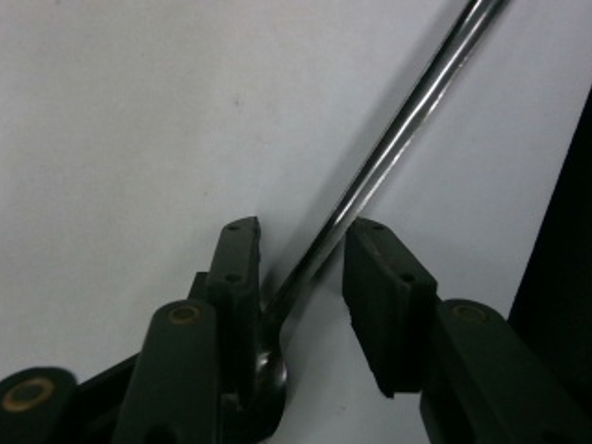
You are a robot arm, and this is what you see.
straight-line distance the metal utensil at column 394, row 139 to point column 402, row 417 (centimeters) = 8
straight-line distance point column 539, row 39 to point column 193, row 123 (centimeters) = 9
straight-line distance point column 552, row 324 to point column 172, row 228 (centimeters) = 11
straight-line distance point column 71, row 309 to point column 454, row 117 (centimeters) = 12
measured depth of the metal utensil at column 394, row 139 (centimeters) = 11
